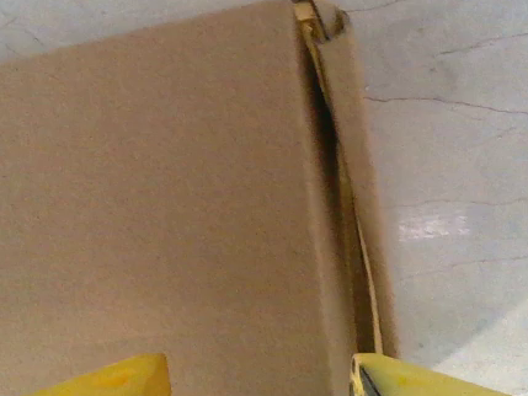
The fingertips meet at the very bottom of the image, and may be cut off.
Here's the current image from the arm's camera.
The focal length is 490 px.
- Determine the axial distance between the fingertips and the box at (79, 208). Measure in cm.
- 4 cm
